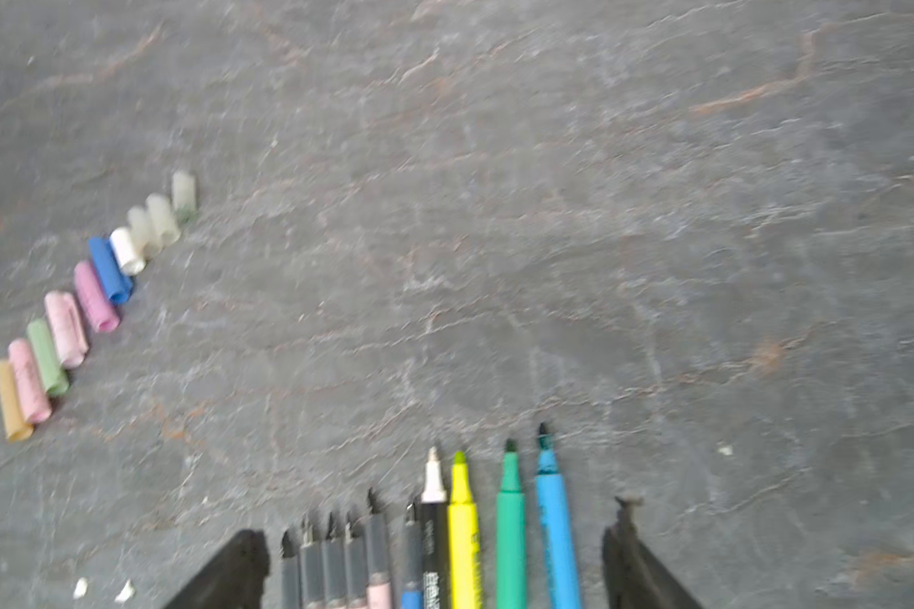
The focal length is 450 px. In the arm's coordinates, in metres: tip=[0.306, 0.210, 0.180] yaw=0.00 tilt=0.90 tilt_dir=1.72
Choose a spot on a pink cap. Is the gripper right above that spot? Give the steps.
Pink cap: at (34, 402)
Going straight down, the gripper lands at: (478, 530)
Offset right in the image ≈ -0.290 m
Offset up in the image ≈ 0.073 m
Image right, in the arm's axes = (cos(yaw), sin(yaw)) = (cos(0.00), sin(0.00)) = (1.000, 0.000)
Image up, in the arm's axes = (-sin(yaw), cos(yaw)) = (0.000, 1.000)
Move = offset right * image right + offset up * image up = -0.290 * (1.000, 0.000) + 0.073 * (0.000, 1.000) = (-0.290, 0.073) m
Target = tip + move = (0.306, 0.210) + (-0.290, 0.073) = (0.016, 0.283) m
Length of the move = sqrt((-0.290)^2 + 0.073^2) = 0.299 m
Lined up (within 0.02 m)? 0.299 >= 0.02, so no
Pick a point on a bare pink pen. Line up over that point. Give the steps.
Bare pink pen: at (357, 562)
Going straight down, the gripper lands at: (478, 530)
Offset right in the image ≈ -0.066 m
Offset up in the image ≈ -0.014 m
Image right, in the arm's axes = (cos(yaw), sin(yaw)) = (cos(0.00), sin(0.00)) = (1.000, 0.000)
Image up, in the arm's axes = (-sin(yaw), cos(yaw)) = (0.000, 1.000)
Move = offset right * image right + offset up * image up = -0.066 * (1.000, 0.000) + (-0.014) * (0.000, 1.000) = (-0.066, -0.014) m
Target = tip + move = (0.306, 0.210) + (-0.066, -0.014) = (0.240, 0.196) m
Length of the move = sqrt((-0.066)^2 + (-0.014)^2) = 0.067 m
Lined up to begin with (within 0.02 m)? 0.067 >= 0.02, so no
